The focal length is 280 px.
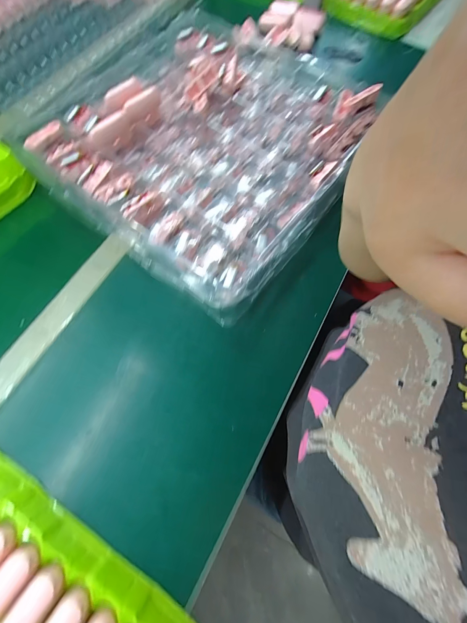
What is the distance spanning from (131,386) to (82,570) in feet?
0.567

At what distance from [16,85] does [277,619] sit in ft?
4.836

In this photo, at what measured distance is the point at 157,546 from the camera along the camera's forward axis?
0.287 metres

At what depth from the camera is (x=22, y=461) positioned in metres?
0.313

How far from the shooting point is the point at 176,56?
20.27 inches

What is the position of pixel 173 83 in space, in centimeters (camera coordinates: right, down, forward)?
(-10.8, -40.6, 50.0)

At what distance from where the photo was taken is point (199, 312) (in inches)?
15.13

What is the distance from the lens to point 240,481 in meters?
0.315

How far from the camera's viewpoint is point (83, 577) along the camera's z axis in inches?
10.19

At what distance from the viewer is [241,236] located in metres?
0.376

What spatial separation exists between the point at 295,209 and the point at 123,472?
41.7 cm

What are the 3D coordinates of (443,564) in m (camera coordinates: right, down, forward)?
(0.102, 0.123, 0.136)

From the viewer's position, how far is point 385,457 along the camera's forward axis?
17.3 centimetres

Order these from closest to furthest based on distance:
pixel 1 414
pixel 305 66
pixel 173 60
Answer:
pixel 1 414, pixel 305 66, pixel 173 60

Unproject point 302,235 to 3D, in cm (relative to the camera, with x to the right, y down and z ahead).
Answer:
(9.6, -10.6, 39.1)

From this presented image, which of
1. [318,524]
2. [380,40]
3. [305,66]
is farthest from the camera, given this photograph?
[380,40]

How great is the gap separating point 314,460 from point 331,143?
441 millimetres

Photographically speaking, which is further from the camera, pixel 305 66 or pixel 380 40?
pixel 380 40

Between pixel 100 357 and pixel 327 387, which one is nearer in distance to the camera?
pixel 327 387

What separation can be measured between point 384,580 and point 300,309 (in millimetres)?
279

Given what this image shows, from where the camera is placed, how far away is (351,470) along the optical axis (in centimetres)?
18.8

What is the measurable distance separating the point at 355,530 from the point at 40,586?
28.1cm

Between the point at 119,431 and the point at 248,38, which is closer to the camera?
the point at 119,431
